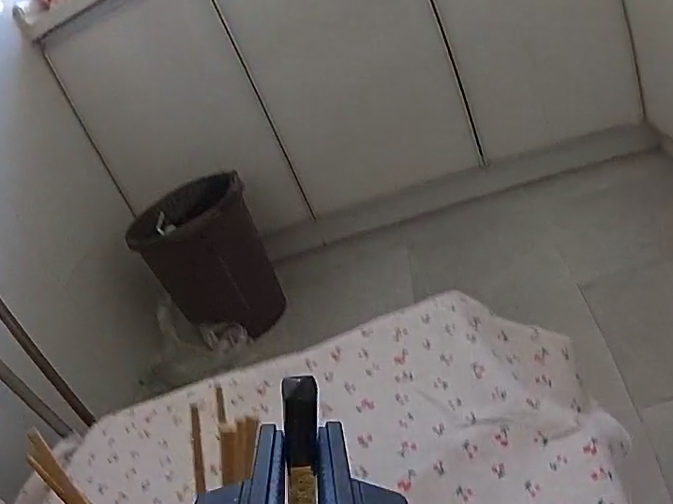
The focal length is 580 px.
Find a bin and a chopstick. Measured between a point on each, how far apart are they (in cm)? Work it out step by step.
Bin: at (199, 239), depth ≈ 103.3 cm
Chopstick: at (42, 459), depth ≈ 33.3 cm
Offset in the image plane ≈ 21.6 cm
Depth offset = 103.3 - 33.3 = 70.0 cm
Distance = sqrt(offset in the image plane^2 + depth offset^2) = sqrt(21.6^2 + 70.0^2) = 73.3 cm
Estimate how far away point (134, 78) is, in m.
1.134
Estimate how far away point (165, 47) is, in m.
1.092
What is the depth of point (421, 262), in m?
1.172
